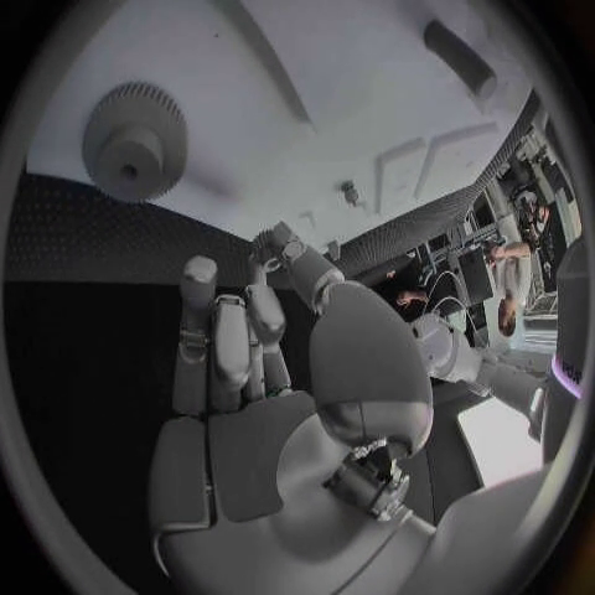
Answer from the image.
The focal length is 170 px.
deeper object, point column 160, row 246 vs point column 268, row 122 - Point column 160, row 246.
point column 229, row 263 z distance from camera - 9 inches.
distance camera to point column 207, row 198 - 4 inches.
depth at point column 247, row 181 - 5 inches.
